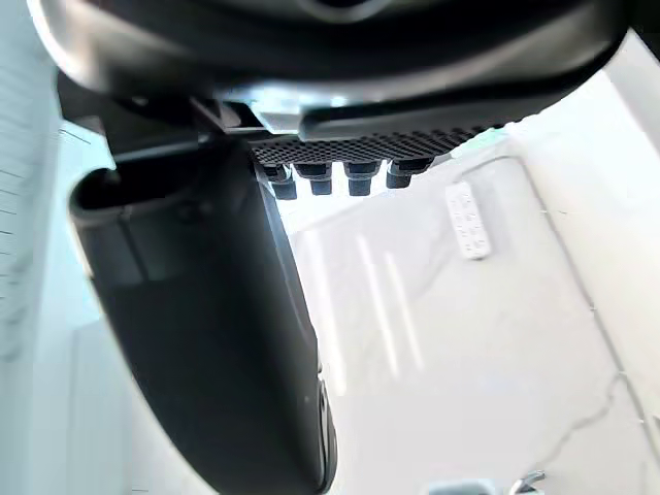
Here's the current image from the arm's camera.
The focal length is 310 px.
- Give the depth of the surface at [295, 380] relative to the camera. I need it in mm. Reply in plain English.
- Looking through the camera, the surface at [295, 380] is about 64 millimeters away.
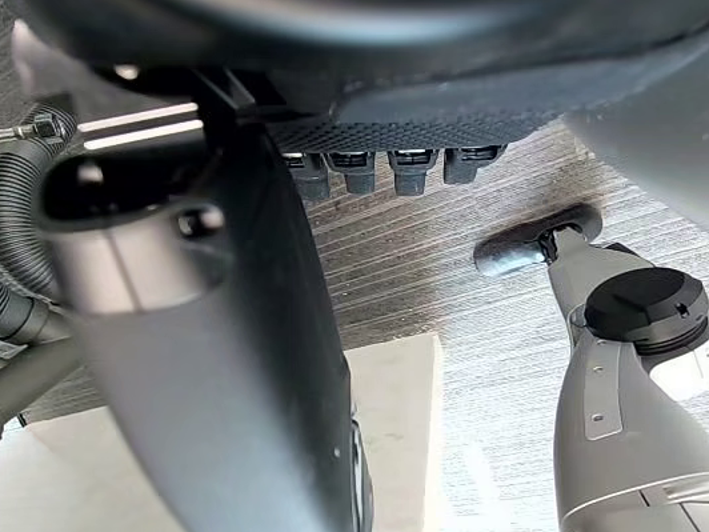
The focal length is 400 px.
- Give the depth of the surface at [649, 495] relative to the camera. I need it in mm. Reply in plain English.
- Looking through the camera, the surface at [649, 495] is about 188 millimeters away.
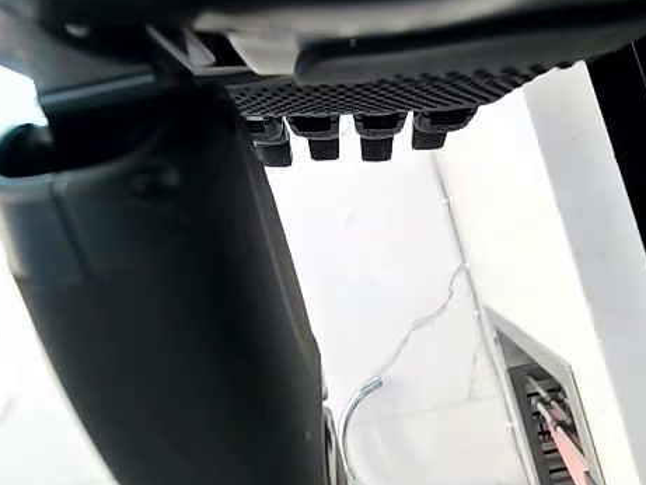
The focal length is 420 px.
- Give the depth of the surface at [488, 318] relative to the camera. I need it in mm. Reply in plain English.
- Looking through the camera, the surface at [488, 318] is about 681 millimeters away.
